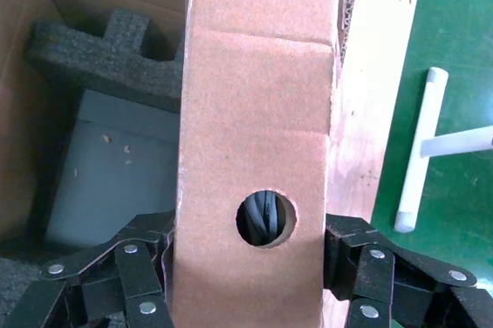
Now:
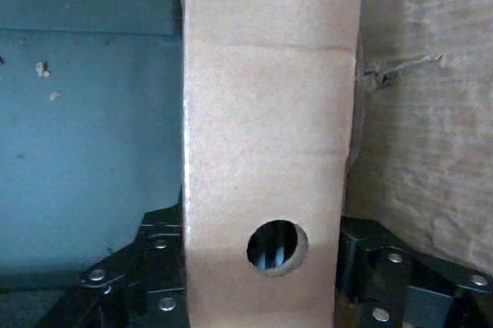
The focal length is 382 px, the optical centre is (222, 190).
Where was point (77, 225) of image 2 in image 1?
[117, 228]
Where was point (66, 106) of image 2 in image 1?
[132, 168]
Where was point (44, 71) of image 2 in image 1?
[128, 149]
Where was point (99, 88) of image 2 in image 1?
[150, 163]
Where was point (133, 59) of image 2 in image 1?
[170, 154]
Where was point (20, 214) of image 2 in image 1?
[91, 214]
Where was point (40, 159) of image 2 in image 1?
[111, 189]
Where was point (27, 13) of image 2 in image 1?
[130, 125]
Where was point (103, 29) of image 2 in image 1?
[161, 138]
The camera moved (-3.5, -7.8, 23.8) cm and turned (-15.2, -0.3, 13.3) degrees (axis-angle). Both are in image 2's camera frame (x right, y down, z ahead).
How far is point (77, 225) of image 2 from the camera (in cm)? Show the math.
Same point in image 1: (117, 228)
Lens distortion: small
With the camera's turn undone = (117, 228) rotated by (15.2, 0.3, -13.3) degrees = (119, 150)
Parallax in y = 150 - 225 = -75 px
Pixels from centre = 150 - 190 = -40 px
Depth = (focal length · move down - pixels from centre · move ahead) / parallax = (382 · (-7.8) - (-40) · 23.8) / (-75) = (-2979.6 - (-952)) / (-75) = -2027.6 / (-75) = 27.0 cm
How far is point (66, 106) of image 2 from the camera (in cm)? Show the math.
Same point in image 1: (132, 168)
Lens distortion: small
With the camera's turn undone = (132, 168) rotated by (15.2, 0.3, -13.3) degrees = (115, 86)
Parallax in x = 115 - 66 = 49 px
Pixels from centre = 115 - 222 = -107 px
Depth = (focal length · move right - pixels from centre · move ahead) / parallax = (382 · (-3.5) - (-107) · 23.8) / 49 = (-1337 - (-2546.6)) / 49 = 1209.6 / 49 = 24.7 cm
